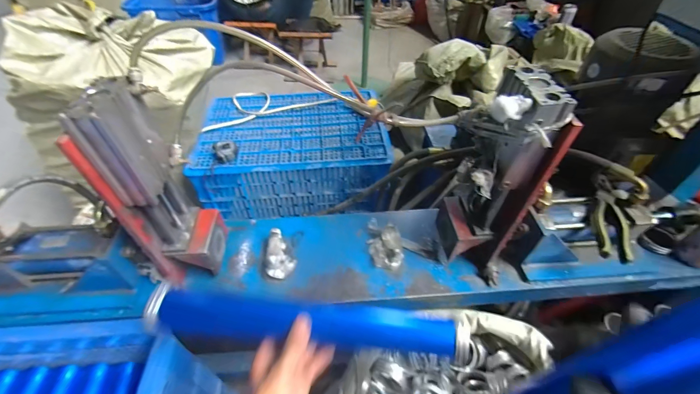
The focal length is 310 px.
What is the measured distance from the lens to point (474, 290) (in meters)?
0.55

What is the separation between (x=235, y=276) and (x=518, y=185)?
0.49 m

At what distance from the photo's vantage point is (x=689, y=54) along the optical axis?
567 mm

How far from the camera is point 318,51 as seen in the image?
1.98 metres

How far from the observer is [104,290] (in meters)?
0.53

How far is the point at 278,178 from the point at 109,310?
54.2 centimetres

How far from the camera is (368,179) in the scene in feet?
3.37

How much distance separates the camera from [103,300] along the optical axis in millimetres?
527

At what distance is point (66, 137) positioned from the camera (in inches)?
12.45

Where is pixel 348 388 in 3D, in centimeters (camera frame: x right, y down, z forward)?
(-0.2, 28.9, 47.4)

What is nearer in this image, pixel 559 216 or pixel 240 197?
pixel 559 216

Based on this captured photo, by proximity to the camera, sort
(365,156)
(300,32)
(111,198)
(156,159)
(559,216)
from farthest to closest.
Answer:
(300,32), (365,156), (559,216), (156,159), (111,198)

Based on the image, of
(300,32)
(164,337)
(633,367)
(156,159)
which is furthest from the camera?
(300,32)

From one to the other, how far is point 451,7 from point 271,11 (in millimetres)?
1230

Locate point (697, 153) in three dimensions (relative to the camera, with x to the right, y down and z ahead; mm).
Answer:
(630, -78, 569)

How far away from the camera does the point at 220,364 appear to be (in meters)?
0.75

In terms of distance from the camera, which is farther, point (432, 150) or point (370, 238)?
point (432, 150)

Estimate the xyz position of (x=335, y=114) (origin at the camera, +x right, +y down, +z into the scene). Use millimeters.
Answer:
(-51, -290, 1102)

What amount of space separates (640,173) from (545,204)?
293mm

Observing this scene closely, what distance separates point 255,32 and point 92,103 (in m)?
1.94

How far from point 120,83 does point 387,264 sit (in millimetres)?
467

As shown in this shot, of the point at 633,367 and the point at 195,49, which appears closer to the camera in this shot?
the point at 633,367

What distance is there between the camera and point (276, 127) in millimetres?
1068
